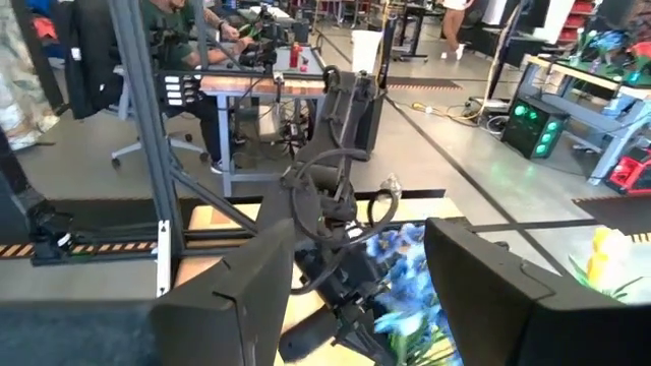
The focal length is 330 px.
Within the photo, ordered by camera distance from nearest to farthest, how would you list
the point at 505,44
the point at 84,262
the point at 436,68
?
1. the point at 84,262
2. the point at 505,44
3. the point at 436,68

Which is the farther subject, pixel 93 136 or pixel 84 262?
pixel 93 136

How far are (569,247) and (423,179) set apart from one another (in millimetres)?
1119

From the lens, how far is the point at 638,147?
9.193 feet

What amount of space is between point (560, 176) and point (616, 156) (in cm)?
43.7

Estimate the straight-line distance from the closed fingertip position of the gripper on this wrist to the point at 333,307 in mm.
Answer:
246

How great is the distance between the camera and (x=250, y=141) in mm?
2733

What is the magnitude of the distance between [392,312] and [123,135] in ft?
10.71

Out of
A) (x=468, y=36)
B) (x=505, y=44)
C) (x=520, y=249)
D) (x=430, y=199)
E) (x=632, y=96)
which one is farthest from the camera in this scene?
(x=468, y=36)

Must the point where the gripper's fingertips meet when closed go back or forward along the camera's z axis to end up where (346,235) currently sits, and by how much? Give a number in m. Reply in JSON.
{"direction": "forward", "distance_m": 0.237}

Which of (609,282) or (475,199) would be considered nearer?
(609,282)

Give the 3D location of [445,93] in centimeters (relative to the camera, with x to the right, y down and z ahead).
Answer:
(183.1, -134.4, 499.1)

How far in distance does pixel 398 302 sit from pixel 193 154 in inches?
104.73

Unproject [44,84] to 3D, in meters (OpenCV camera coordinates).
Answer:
(-2.560, -0.884, 2.989)

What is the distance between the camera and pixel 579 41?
3108 millimetres

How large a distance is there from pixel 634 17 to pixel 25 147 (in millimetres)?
5242

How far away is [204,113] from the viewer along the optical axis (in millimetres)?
2022

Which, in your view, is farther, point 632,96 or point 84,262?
point 632,96

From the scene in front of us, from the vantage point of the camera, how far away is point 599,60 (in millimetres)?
2964

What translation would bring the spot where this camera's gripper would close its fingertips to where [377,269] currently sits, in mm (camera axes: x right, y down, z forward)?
(43, 70, 223)

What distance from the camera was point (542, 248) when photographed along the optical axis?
2196 millimetres

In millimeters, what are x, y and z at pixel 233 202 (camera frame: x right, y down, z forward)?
(-250, 58, 911)

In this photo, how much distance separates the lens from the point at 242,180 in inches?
90.75

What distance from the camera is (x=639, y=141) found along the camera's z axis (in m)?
2.81

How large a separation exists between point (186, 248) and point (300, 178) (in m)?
0.53

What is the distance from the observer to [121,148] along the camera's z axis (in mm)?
2747

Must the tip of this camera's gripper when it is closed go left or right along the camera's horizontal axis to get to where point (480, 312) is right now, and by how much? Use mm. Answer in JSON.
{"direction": "right", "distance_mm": 25}
